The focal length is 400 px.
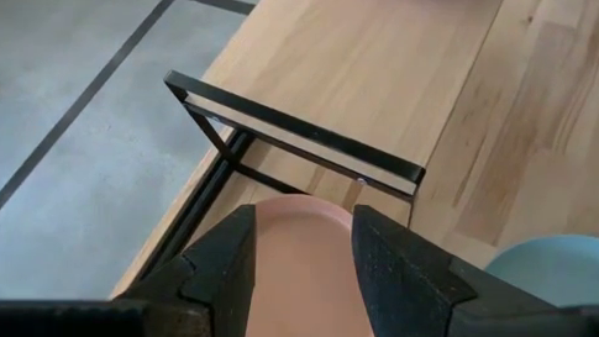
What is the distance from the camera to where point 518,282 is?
14.19 inches

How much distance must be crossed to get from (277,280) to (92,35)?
6.810 feet

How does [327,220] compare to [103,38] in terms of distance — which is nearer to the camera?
[327,220]

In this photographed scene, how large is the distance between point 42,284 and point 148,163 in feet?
1.86

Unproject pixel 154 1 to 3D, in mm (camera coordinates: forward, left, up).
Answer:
(2022, 762, 878)

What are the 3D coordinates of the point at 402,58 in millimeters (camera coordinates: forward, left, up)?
(312, -79, 85)

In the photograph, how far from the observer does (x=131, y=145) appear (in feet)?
5.24

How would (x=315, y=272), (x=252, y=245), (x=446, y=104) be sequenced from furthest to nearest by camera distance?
(x=315, y=272)
(x=446, y=104)
(x=252, y=245)

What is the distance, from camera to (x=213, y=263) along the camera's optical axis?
0.233 feet

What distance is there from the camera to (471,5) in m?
0.33

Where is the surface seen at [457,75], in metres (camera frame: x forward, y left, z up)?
(0.297, -0.115, 0.068)

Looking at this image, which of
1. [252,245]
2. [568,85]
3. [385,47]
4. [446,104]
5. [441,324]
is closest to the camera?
[441,324]

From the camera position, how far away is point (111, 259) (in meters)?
1.37

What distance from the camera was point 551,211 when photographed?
0.39 m

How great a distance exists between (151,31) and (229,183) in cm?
174.2

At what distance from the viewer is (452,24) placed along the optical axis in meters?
0.32

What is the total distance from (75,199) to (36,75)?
2.763 feet

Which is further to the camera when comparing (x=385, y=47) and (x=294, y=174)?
(x=294, y=174)

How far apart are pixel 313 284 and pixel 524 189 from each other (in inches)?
8.82

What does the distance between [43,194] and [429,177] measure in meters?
1.64

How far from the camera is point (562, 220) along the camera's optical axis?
383 mm

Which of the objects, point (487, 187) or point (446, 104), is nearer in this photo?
point (446, 104)

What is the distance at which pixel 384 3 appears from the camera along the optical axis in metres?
0.34
